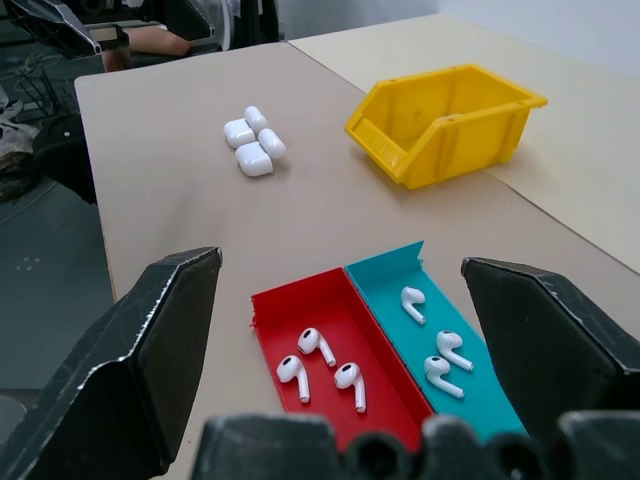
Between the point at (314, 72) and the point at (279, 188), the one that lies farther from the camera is the point at (314, 72).
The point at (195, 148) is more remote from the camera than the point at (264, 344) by 215mm.
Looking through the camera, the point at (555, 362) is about 68mm away.
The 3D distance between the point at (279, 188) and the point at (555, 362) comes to 372mm.
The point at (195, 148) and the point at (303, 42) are 444mm apart.
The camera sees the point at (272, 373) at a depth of 260mm.
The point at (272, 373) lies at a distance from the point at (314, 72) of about 554mm.
